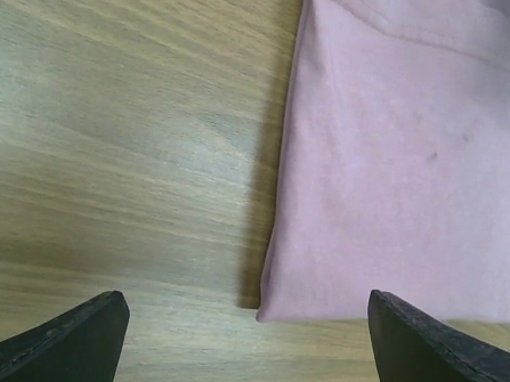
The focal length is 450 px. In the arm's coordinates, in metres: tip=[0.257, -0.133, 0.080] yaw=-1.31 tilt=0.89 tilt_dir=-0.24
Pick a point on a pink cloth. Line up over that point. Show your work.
Pink cloth: pixel (437, 86)
Where the gripper would land: (176, 268)
Offset right in the image ≈ 0.167 m
Offset up in the image ≈ 0.097 m
Image right, in the arm's axes = (cos(yaw), sin(yaw)) = (cos(-1.31), sin(-1.31)) = (0.258, -0.966)
Image up, in the arm's axes = (-sin(yaw), cos(yaw)) = (0.966, 0.258)
Move = offset right * image right + offset up * image up = 0.167 * (0.258, -0.966) + 0.097 * (0.966, 0.258) = (0.137, -0.136) m
Target = tip + move = (0.257, -0.133) + (0.137, -0.136) = (0.394, -0.269) m
Distance to move = sqrt(0.137^2 + (-0.136)^2) = 0.193 m
Lined up before moving (within 0.02 m)? 0.193 >= 0.02, so no
